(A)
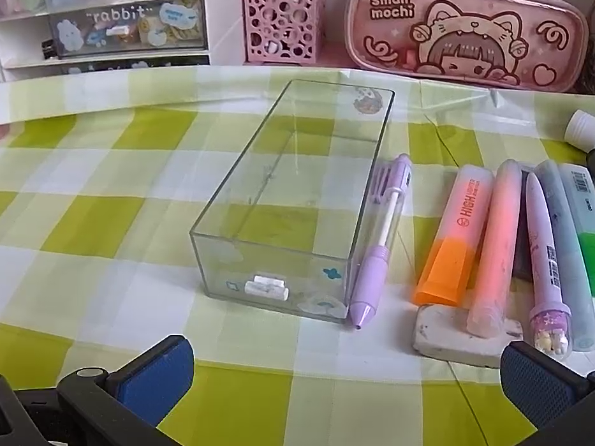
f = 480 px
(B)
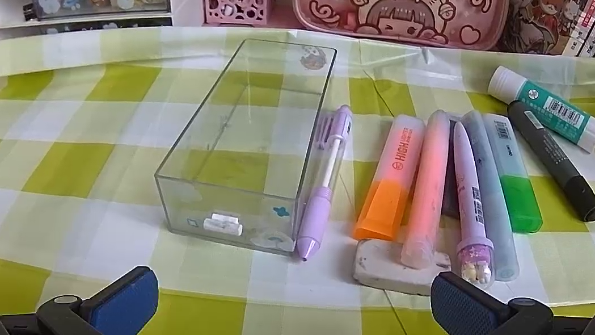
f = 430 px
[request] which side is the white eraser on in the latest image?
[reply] right
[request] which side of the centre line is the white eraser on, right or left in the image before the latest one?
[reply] right
